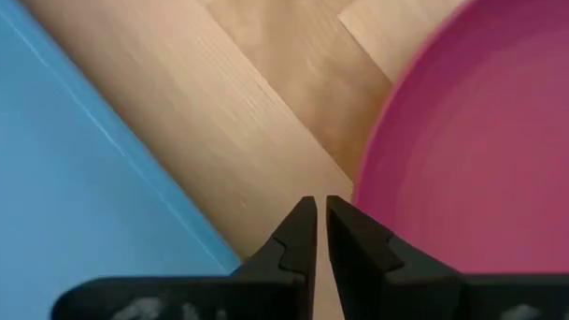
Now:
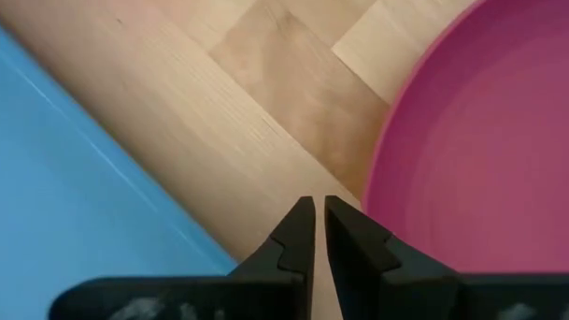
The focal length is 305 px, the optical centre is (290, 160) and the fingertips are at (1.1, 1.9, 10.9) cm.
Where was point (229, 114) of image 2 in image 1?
[224, 76]
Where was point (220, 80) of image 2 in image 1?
[217, 37]
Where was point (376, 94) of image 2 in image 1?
[380, 69]
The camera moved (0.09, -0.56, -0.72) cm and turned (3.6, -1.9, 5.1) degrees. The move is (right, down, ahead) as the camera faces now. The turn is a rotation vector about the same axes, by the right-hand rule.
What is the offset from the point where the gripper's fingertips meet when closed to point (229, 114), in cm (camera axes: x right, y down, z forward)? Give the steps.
In image 1: (224, 76)
Lens distortion: small
Corrected for the turn = (224, 76) rotated by (-3.6, 1.9, -5.1) degrees = (229, 102)
Parallax in y = 102 - 114 = -12 px
Pixels from centre = 102 - 160 = -58 px
Depth = (focal length × move down - pixels from centre × move ahead) / parallax = (305 × (-0.56) - (-58) × (-0.72)) / (-12) = (-170.8 - 41.76) / (-12) = -212.56 / (-12) = 17.7 cm
Right of the camera = (x - centre x) × depth / focal length = (229 - 290) × 17.7 / 305 = -3.5 cm
Down from the camera = (y - centre y) × depth / focal length = (114 - 160) × 17.7 / 305 = -2.7 cm
Offset = (right, down, depth) - fingertips = (-3.5, -2.7, 17.7) - (1.1, 1.9, 10.9) = (-4.6, -4.6, 6.8) cm
Between the fingers? no
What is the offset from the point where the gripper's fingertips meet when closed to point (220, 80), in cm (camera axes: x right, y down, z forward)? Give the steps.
In image 1: (217, 37)
Lens distortion: small
Corrected for the turn = (217, 37) rotated by (-3.6, 1.9, -5.1) degrees = (220, 66)
Parallax in y = 66 - 80 = -14 px
Pixels from centre = 66 - 160 = -94 px
Depth = (focal length × move down - pixels from centre × move ahead) / parallax = (305 × (-0.56) - (-94) × (-0.72)) / (-14) = (-170.8 - 67.68) / (-14) = -238.48 / (-14) = 17.0 cm
Right of the camera = (x - centre x) × depth / focal length = (220 - 290) × 17.0 / 305 = -3.9 cm
Down from the camera = (y - centre y) × depth / focal length = (80 - 160) × 17.0 / 305 = -4.5 cm
Offset = (right, down, depth) - fingertips = (-3.9, -4.5, 17.0) - (1.1, 1.9, 10.9) = (-5.0, -6.4, 6.1) cm
Between the fingers? no
